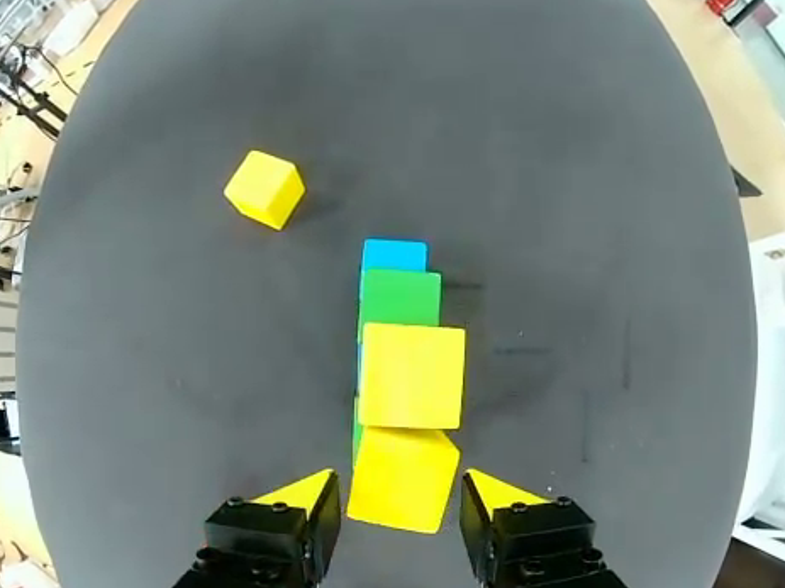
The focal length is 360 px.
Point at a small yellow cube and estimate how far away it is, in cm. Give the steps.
Position in the image: (404, 475)
Opposite edges: (354, 466), (451, 487)
Size in pixels = sqrt((451 - 354)^2 + (487 - 466)^2) = 99 px
True size ≈ 2.9 cm
Distance from the camera = focal length * true size / size in pixels = 360 * 2.9 / 99 = 10.5 cm
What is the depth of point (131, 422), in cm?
17.8
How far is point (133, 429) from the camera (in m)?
0.177
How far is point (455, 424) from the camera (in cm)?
10.1
